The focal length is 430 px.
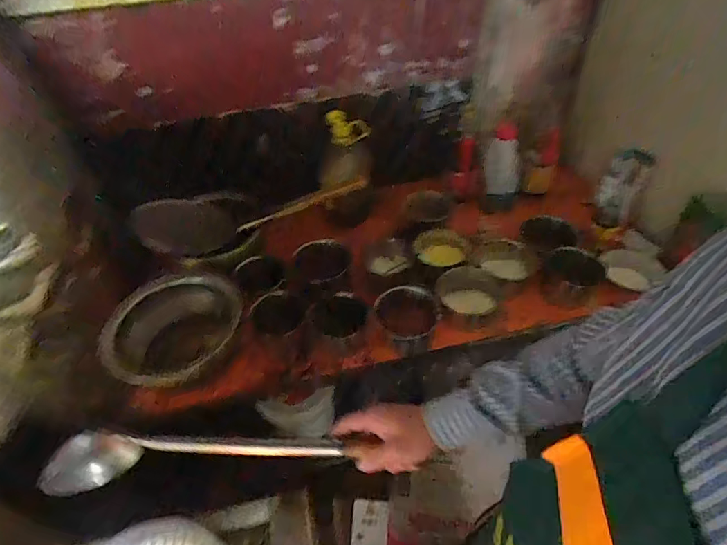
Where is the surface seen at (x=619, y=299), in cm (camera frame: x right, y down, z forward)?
(65.6, 6.9, 109.3)

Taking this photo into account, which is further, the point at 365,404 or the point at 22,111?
the point at 365,404

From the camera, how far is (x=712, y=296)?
24.7 centimetres

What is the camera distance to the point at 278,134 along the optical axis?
132.5 cm

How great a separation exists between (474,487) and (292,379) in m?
0.818

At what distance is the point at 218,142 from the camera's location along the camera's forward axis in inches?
49.55

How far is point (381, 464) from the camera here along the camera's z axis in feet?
1.800

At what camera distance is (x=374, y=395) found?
1327 millimetres

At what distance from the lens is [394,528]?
4.524ft

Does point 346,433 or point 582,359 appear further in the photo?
point 346,433

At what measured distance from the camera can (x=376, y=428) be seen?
557 millimetres

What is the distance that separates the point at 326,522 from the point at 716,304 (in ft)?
4.653

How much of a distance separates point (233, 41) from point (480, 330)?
91.4 centimetres

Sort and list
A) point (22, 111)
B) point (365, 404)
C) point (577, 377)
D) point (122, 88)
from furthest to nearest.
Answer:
point (365, 404) > point (122, 88) > point (22, 111) > point (577, 377)

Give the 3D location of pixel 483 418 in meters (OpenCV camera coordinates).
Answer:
(0.146, 0.178, 0.519)

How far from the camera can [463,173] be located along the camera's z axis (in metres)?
1.316

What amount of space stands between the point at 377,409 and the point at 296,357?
1.531ft

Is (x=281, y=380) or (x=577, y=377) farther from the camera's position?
(x=281, y=380)

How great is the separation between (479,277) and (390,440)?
0.611 meters

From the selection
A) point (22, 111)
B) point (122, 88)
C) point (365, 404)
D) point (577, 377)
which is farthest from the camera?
point (365, 404)

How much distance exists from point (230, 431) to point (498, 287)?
840 millimetres

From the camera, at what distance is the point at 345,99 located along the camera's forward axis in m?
1.196

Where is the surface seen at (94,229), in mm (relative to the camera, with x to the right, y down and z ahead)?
(-632, -101, 1002)
